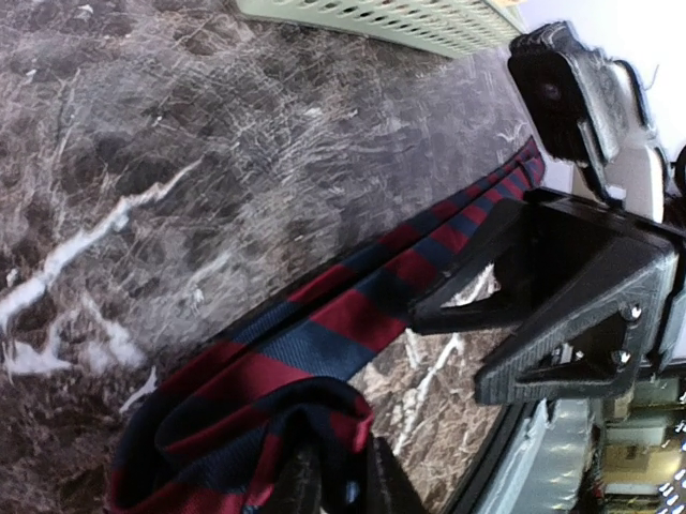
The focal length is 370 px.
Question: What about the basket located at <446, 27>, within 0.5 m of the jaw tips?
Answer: Yes.

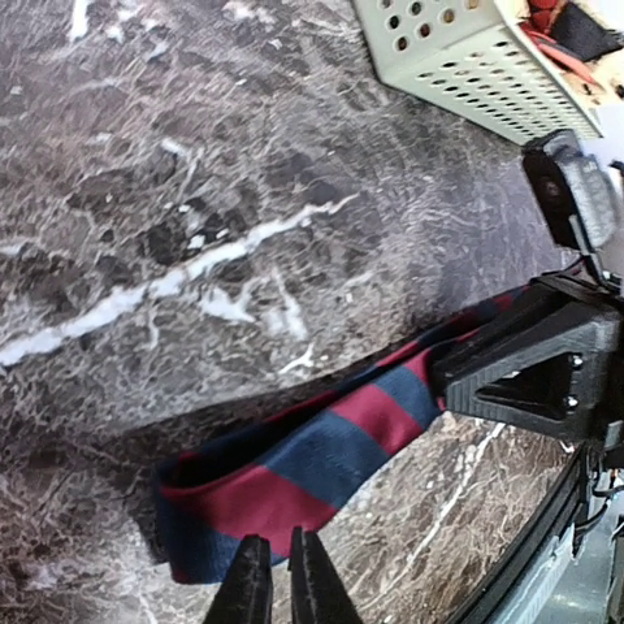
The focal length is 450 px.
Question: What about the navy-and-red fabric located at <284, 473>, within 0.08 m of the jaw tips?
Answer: Yes.

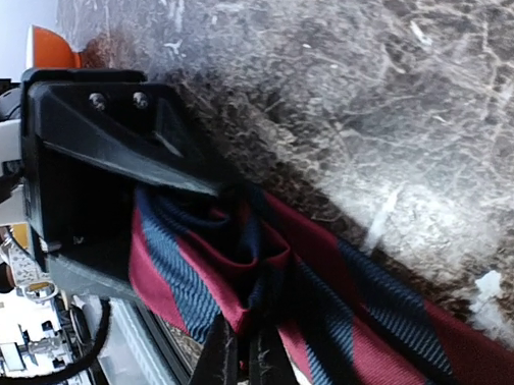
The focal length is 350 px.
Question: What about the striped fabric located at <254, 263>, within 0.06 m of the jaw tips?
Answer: Yes.

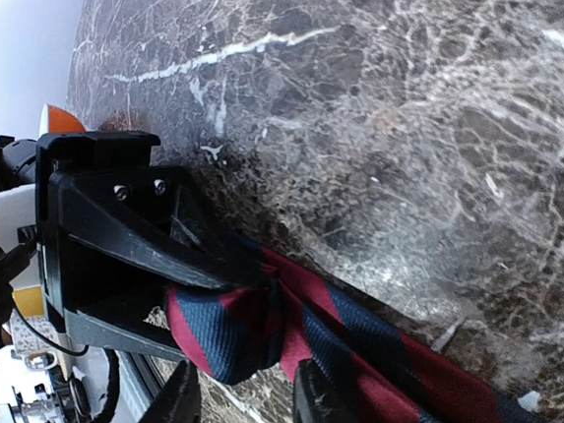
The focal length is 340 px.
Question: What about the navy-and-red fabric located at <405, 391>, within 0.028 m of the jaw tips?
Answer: No.

